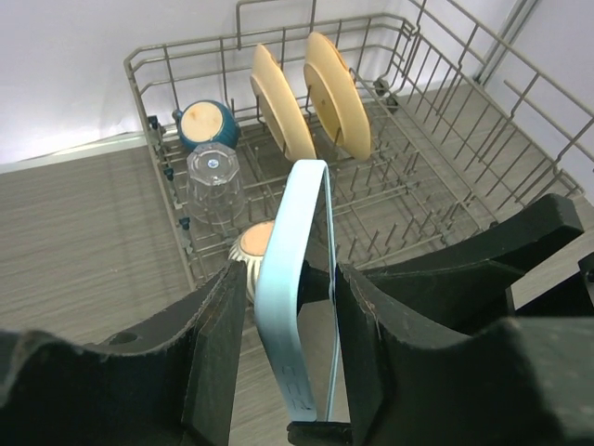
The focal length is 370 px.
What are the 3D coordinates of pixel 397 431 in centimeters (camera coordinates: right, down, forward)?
(1.9, 4.0, 6.9)

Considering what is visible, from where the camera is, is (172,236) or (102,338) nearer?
(102,338)

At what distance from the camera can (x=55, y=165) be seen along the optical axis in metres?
0.59

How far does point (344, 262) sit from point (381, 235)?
82mm

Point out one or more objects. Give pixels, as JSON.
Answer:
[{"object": "phone", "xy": [293, 306]}]

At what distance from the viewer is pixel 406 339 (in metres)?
0.07

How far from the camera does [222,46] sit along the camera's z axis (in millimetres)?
579

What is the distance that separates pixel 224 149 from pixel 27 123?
35.2 cm

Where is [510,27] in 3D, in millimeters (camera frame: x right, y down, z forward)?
(450, -417, 761)

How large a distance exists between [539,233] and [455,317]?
0.224 feet

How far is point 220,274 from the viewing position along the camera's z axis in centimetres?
12.4

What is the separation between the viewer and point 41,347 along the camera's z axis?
0.03m

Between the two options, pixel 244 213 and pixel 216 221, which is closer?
pixel 216 221

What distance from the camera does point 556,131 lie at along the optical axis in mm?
730

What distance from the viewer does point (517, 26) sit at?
2.473 feet

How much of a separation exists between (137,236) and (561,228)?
52.4 centimetres

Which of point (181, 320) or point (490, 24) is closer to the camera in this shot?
point (181, 320)

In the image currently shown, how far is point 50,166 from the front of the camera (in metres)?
0.59
